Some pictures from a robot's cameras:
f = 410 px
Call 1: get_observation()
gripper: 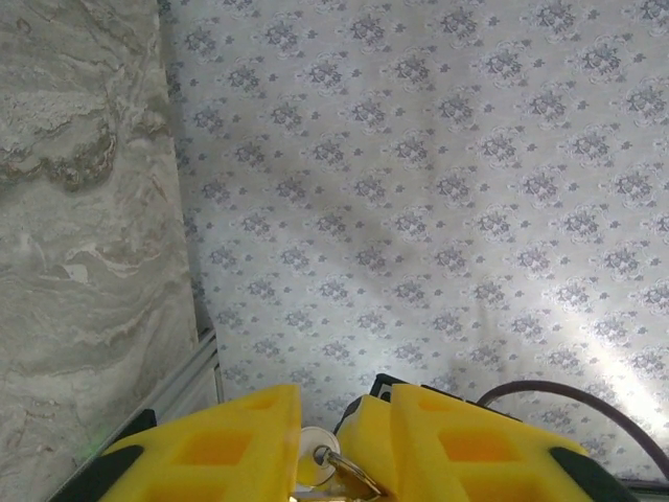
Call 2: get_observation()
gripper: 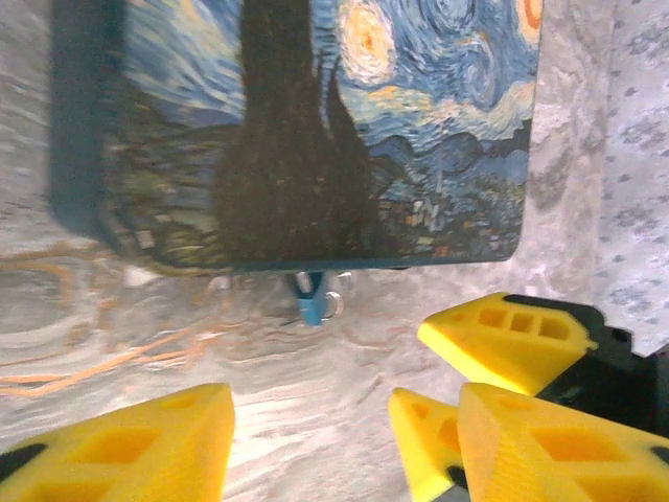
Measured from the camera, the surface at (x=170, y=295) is 15.3 centimetres away.
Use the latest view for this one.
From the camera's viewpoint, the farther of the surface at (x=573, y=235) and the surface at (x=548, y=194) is the surface at (x=573, y=235).
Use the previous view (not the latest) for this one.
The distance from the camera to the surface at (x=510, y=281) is 67.0 centimetres.
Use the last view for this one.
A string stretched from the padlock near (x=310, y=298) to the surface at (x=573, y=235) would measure 42.0 centimetres.
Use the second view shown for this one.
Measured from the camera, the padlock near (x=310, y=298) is 17.3 centimetres away.
